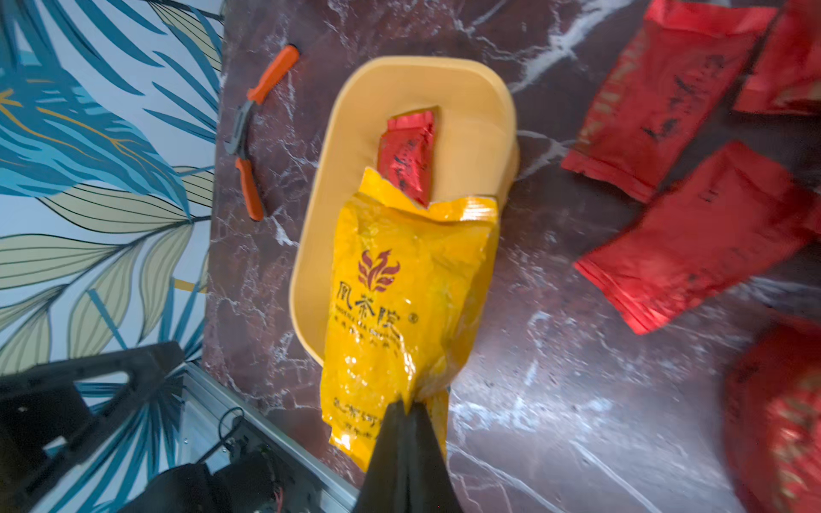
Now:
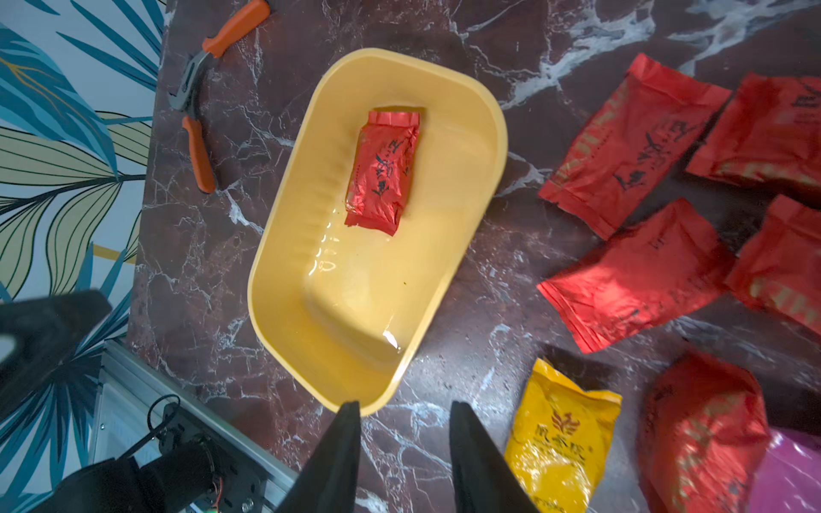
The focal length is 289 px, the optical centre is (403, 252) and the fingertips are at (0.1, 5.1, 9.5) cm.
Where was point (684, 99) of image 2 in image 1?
[717, 32]
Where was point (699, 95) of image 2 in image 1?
[736, 23]
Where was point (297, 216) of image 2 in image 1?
[328, 226]
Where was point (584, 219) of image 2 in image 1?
[617, 184]
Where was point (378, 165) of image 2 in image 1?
[397, 165]
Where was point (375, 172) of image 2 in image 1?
[395, 172]
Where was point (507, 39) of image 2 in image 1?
[513, 21]
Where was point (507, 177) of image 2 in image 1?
[526, 155]
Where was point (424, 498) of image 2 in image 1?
[475, 509]
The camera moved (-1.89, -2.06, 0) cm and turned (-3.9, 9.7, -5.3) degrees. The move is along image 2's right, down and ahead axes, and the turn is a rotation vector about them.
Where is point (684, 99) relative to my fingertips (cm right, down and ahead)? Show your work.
Match in image 1: (717, 32)
Lens distortion: small, but non-square pixels can throw off triangulation
Depth ≈ 17.6 cm
Right of the camera ≈ 17.2 cm
Down from the camera ≈ -8.7 cm
From the fingertips = (right, down, depth) - fingertips = (17.2, -8.7, 17.6) - (0.1, 5.1, 9.5) = (17.1, -13.8, 8.1) cm
Between the fingers? no
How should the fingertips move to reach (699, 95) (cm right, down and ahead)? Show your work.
Match in image 1: (736, 23)
Lens distortion: small, but non-square pixels can throw off triangulation
Depth ≈ 17.2 cm
Right of the camera ≈ 17.7 cm
Down from the camera ≈ -8.7 cm
From the fingertips = (right, down, depth) - fingertips = (17.7, -8.7, 17.2) - (0.1, 5.1, 9.5) = (17.6, -13.8, 7.7) cm
Between the fingers? no
